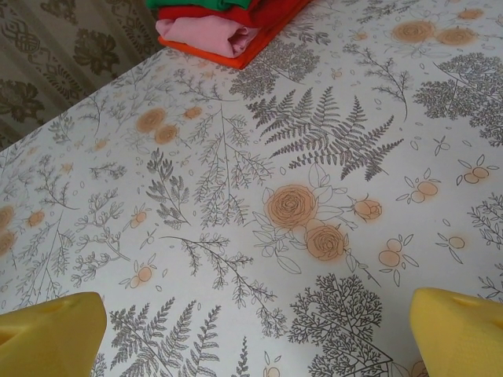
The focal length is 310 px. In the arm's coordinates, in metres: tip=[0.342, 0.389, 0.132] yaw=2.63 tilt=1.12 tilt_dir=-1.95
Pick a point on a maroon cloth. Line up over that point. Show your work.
Maroon cloth: pixel (262, 13)
Where the gripper would land: (308, 361)
Error right in the image ≈ -0.002 m
Error up in the image ≈ 0.338 m
Image right, in the arm's axes = (cos(yaw), sin(yaw)) = (cos(2.63), sin(2.63)) = (-0.872, 0.490)
Image up, in the arm's axes = (-sin(yaw), cos(yaw)) = (-0.490, -0.872)
Move = error right * image right + error up * image up = -0.002 * (-0.872, 0.490) + 0.338 * (-0.490, -0.872) = (-0.164, -0.296) m
Target = tip + move = (0.342, 0.389) + (-0.164, -0.296) = (0.178, 0.093) m
Length of the move = sqrt((-0.164)^2 + (-0.296)^2) = 0.338 m
Lined up to begin with (within 0.02 m)? 0.338 >= 0.02, so no
